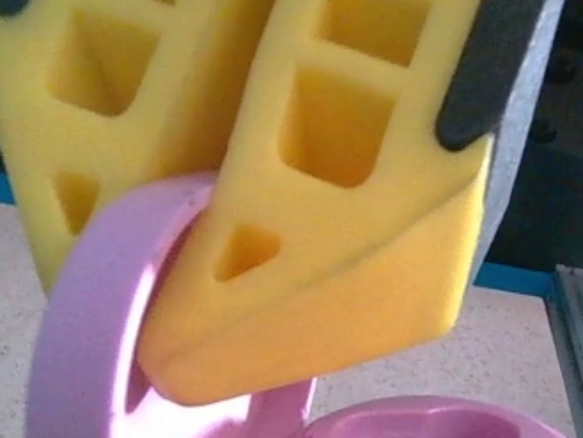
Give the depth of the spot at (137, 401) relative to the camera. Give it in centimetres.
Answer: The spot at (137, 401) is at a depth of 6.6 centimeters.
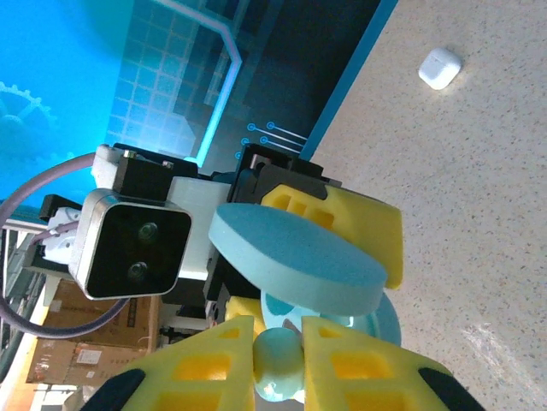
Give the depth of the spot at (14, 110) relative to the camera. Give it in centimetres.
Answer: The spot at (14, 110) is at a depth of 61.7 centimeters.
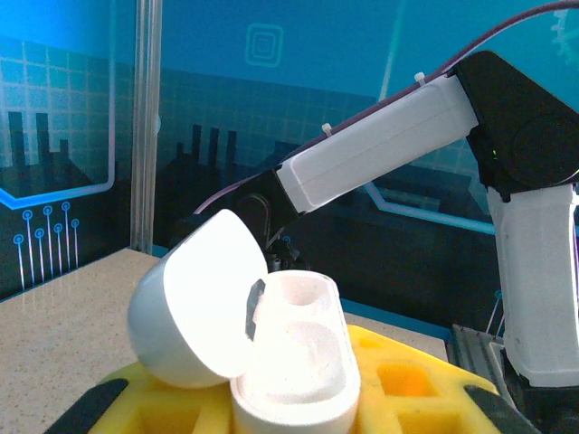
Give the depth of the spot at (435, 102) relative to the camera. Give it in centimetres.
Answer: The spot at (435, 102) is at a depth of 29.3 centimeters.
